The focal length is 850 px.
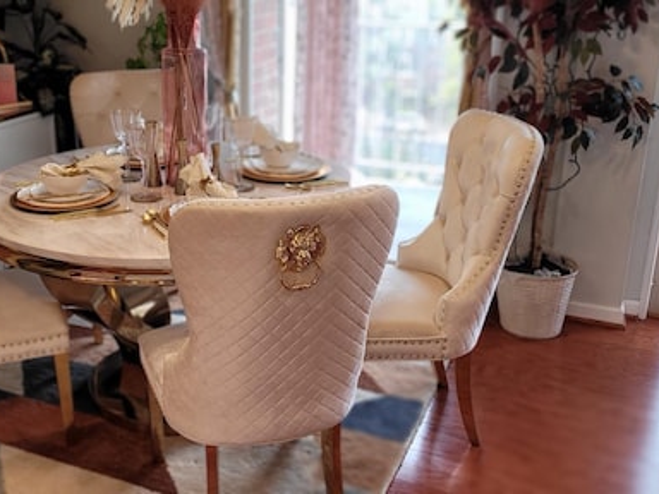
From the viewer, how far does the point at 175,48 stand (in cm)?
239

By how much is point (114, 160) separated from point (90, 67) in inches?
69.4

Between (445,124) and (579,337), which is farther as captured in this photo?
(445,124)

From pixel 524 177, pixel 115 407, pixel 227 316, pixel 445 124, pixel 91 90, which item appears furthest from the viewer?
pixel 445 124

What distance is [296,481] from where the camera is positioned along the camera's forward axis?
2.38 meters

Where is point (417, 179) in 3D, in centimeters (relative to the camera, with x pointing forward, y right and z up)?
(438, 45, 35)

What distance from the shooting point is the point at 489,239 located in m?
2.26

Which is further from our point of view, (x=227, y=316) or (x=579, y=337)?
(x=579, y=337)

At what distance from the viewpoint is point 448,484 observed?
2.41 m

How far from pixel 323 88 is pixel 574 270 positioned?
54.1 inches

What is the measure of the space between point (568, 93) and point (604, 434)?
1.22 metres

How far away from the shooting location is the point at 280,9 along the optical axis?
3.85 meters

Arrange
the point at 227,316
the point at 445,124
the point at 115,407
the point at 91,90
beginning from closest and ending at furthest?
the point at 227,316, the point at 115,407, the point at 91,90, the point at 445,124

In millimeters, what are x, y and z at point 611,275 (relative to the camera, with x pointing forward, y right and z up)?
(3472, 1113, -112)

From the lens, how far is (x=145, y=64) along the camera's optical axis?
3685 millimetres

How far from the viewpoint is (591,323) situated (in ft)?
11.5

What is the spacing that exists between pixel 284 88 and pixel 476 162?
1729mm

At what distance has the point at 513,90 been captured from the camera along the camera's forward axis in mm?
3282

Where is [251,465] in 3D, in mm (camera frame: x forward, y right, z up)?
(2429, -225, -630)

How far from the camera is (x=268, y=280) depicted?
168 cm

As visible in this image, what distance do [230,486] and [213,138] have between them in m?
1.09

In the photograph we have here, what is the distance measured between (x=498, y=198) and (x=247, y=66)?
194 centimetres

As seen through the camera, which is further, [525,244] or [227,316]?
[525,244]
